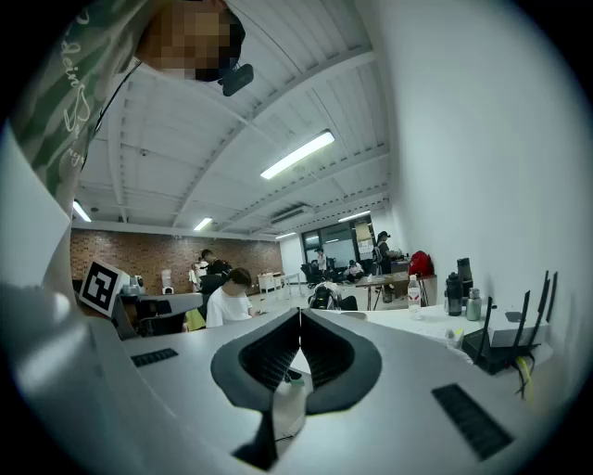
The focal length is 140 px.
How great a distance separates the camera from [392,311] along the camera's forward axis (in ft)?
2.430

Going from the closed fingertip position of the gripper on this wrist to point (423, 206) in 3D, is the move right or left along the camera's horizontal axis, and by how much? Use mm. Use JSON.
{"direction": "right", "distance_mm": 1461}

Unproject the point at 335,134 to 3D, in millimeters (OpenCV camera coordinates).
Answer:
(560, -1671, 1834)

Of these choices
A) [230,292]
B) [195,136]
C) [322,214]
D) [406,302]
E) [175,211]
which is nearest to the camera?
[230,292]

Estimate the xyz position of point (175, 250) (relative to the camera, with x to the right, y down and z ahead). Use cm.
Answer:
(-400.2, 30.9, 363.2)

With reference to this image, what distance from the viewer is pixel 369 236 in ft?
14.874

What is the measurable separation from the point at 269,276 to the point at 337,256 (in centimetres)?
289.9

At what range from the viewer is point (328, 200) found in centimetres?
437.5

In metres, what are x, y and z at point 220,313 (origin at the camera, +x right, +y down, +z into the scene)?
(-0.670, 0.609, 1.021)

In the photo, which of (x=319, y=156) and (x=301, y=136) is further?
(x=319, y=156)

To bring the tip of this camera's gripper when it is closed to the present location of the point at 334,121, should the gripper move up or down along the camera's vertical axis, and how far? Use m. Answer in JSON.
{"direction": "up", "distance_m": 1.751}

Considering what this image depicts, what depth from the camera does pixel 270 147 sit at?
1974 millimetres

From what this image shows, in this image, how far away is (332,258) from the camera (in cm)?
504.4

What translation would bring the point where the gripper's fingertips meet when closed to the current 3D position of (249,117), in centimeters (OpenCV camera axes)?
(-57.0, -147.9, 114.2)

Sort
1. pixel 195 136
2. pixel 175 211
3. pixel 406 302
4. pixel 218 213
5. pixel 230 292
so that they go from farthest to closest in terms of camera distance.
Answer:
pixel 218 213, pixel 175 211, pixel 406 302, pixel 195 136, pixel 230 292

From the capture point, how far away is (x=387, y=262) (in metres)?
2.996

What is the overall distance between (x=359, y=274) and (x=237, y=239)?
4.917 metres

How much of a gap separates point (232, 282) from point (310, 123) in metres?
2.209

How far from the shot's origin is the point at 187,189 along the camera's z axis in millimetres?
2451

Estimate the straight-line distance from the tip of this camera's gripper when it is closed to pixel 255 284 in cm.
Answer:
590.9

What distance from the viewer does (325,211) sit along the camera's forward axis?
4.745 metres

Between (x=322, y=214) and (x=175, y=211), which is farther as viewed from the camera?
(x=322, y=214)

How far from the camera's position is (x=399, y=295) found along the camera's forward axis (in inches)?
105.39

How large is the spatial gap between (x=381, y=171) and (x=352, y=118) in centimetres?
182.5

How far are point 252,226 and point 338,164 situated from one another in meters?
3.845

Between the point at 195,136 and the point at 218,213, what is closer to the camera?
the point at 195,136

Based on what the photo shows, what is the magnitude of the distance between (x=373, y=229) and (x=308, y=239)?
2.337 m
